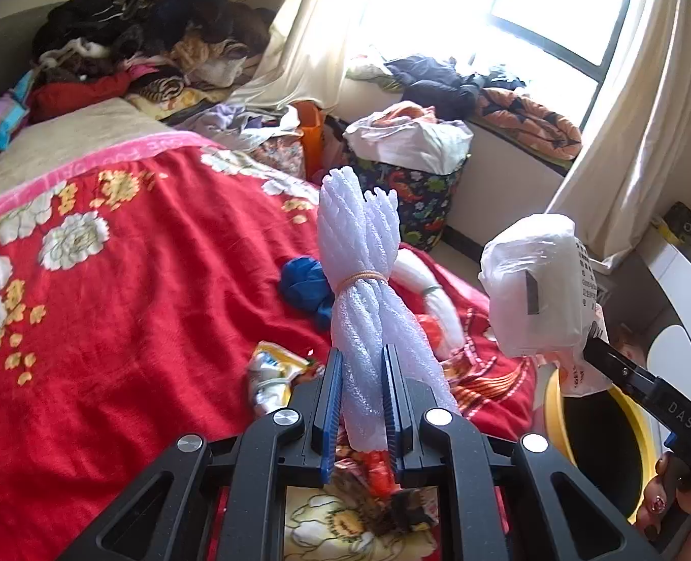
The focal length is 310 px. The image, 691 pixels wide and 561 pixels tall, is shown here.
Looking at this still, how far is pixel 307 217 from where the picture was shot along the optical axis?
417 mm

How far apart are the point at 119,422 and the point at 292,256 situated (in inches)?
10.02

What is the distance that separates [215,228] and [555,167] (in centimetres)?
143.7

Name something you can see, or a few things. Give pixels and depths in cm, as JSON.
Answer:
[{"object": "blue crumpled wad", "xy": [305, 279], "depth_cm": 30.1}, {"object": "red blanket", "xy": [130, 317], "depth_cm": 22.9}, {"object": "yellow-rimmed bin", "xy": [554, 403], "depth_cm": 26.8}, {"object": "yellow-silver wrapper", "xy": [272, 373], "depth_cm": 21.3}]

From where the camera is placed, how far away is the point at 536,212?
49.93 inches

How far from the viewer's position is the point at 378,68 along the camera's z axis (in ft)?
4.628

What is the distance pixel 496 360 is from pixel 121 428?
1.250ft

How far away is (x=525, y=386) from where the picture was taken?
0.321 m

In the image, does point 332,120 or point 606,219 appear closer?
point 606,219

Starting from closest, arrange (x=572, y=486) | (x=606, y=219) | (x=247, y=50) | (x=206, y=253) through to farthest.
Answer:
1. (x=572, y=486)
2. (x=206, y=253)
3. (x=606, y=219)
4. (x=247, y=50)

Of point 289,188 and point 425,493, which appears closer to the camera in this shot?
point 425,493

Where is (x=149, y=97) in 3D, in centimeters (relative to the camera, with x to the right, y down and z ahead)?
(-91.6, -84.7, 105.1)

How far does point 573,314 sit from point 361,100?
67.94 inches

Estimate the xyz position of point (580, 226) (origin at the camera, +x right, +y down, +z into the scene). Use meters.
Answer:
(1.015, -0.239, 1.065)

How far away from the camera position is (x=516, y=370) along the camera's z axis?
33.3 centimetres

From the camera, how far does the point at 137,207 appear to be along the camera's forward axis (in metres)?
0.353

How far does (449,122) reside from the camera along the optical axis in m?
1.221

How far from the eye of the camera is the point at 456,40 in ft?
4.894
